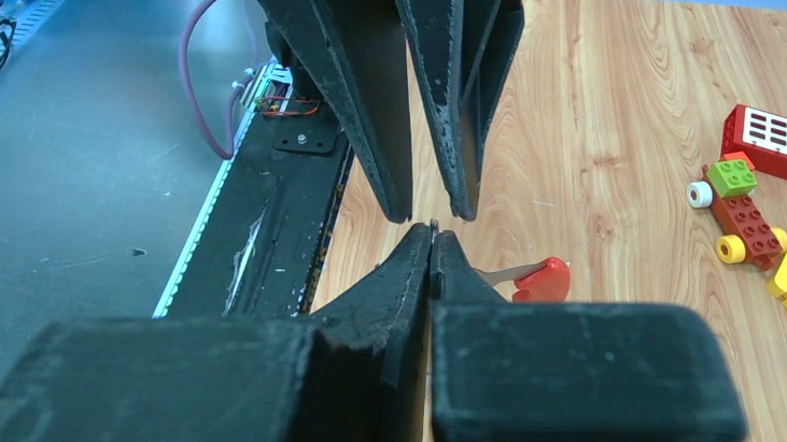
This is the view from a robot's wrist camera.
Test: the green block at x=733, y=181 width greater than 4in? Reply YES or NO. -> NO
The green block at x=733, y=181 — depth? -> roughly 17.8in
